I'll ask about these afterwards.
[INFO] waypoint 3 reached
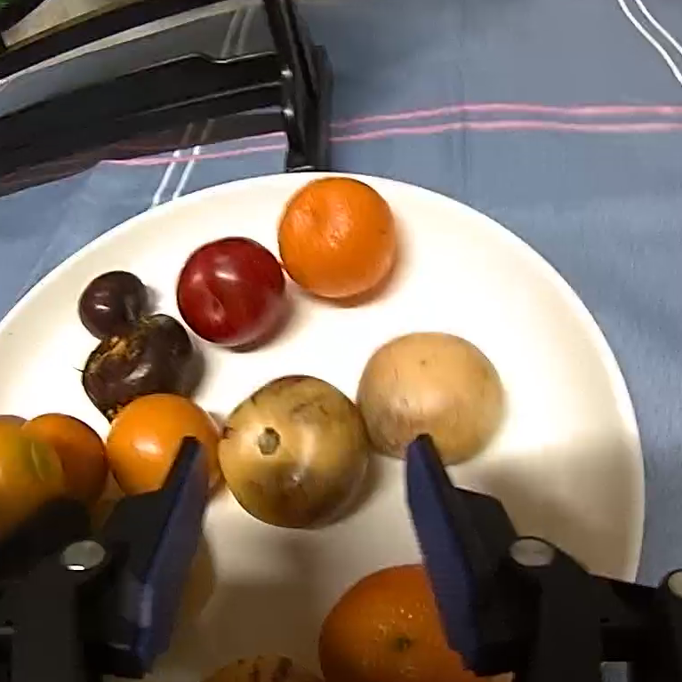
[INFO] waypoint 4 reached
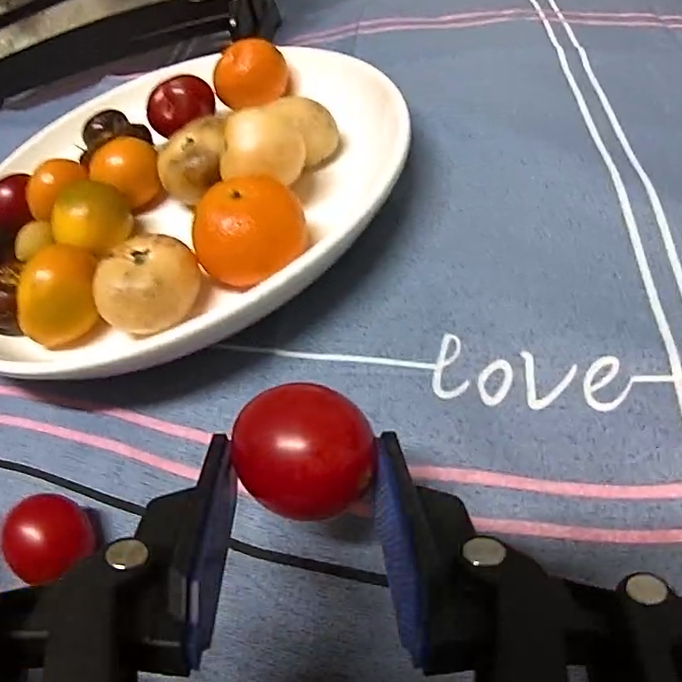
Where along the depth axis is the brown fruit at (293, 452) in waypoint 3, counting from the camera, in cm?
14.7 centimetres
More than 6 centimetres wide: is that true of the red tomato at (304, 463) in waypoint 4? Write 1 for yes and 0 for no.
0
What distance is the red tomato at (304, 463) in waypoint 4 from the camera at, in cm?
10.2 centimetres
